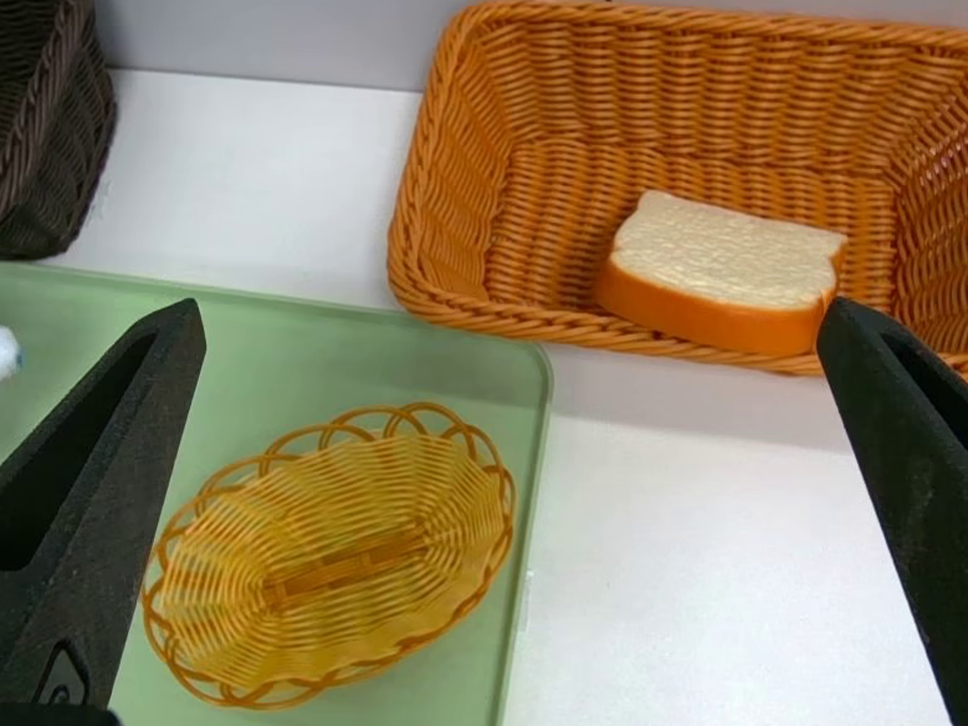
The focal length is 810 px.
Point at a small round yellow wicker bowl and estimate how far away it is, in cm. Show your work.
Position in the image: (329, 555)
Edge pixels: (155, 648), (501, 463)
Apparent size = √((501 - 155)² + (648 - 463)²) = 392 px
True size ≈ 18.3 cm
Distance from the camera = focal length × true size / apparent size = 810 × 18.3 / 392 = 37.8 cm
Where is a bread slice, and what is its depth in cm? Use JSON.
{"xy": [716, 275], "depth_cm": 36.1}
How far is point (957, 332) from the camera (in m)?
0.379
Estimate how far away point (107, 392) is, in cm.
9.6
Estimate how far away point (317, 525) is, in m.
0.410
